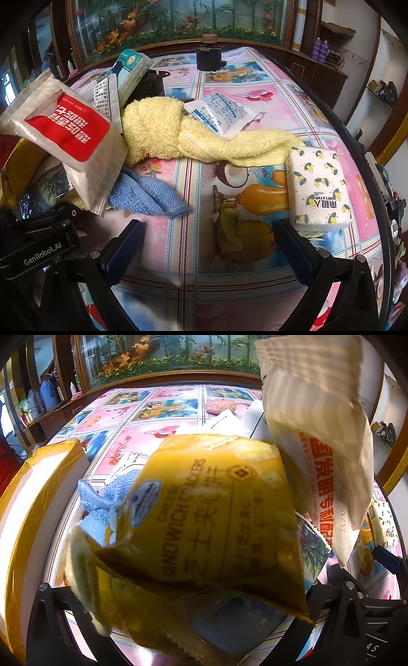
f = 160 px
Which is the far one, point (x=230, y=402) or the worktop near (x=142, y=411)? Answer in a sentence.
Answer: The worktop near (x=142, y=411) is more distant.
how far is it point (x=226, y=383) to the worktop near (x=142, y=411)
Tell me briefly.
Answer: 34.7 centimetres or so.
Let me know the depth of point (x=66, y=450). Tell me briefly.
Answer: Close to 15.2 centimetres.
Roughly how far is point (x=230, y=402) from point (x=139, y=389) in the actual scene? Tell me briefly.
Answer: Somewhere around 38.7 centimetres.
